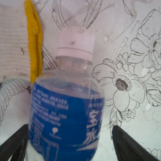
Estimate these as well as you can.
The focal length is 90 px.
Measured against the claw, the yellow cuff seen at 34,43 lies left.
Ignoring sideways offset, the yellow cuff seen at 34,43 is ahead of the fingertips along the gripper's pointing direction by 3 centimetres.
